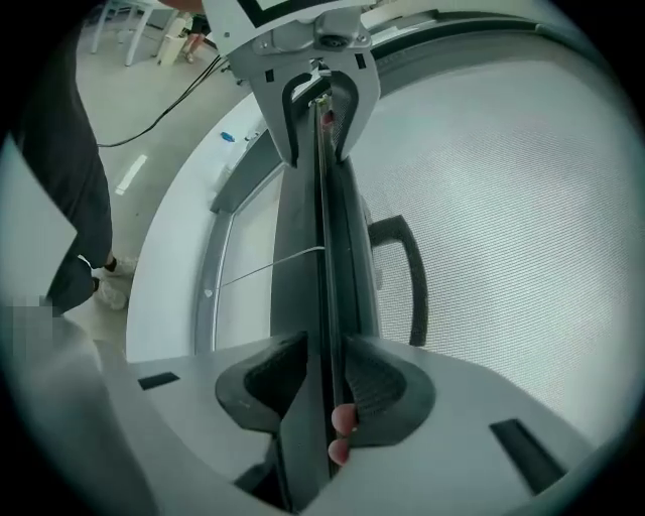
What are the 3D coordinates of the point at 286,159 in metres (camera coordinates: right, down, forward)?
(-0.040, -0.101, 0.138)

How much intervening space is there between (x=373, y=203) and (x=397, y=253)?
102 mm

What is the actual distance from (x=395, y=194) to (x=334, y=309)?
17.7 centimetres

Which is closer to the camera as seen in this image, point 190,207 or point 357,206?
point 357,206

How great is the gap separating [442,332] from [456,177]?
7.27 inches

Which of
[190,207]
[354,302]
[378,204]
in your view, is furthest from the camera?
[190,207]

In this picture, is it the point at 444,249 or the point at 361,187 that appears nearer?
the point at 444,249

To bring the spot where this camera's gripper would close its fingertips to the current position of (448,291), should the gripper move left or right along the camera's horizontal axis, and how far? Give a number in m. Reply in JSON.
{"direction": "right", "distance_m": 0.134}

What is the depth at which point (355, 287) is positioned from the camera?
4.64 inches

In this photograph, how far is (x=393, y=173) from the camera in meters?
0.20

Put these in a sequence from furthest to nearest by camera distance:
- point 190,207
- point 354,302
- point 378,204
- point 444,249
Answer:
1. point 190,207
2. point 378,204
3. point 444,249
4. point 354,302

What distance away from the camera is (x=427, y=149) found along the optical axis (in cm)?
17.5

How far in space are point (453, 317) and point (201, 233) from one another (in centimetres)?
85.6

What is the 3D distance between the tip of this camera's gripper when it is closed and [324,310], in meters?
0.02

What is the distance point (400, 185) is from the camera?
192 millimetres

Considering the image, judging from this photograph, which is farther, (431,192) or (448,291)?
(431,192)

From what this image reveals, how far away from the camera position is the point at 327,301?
121 mm

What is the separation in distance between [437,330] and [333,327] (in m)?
0.11

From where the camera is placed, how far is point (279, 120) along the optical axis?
10.5 centimetres

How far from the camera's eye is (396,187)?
195 mm

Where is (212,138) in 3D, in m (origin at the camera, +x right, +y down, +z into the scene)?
(-0.650, -0.686, 0.615)

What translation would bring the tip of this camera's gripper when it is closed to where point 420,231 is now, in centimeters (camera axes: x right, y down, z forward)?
(12.0, -8.5, 5.6)

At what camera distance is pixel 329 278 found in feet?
0.41

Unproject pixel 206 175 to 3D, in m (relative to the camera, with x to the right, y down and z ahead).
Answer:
(-0.600, -0.414, 0.593)

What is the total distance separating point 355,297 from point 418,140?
0.27 m

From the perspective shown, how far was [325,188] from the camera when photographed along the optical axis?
0.15 metres
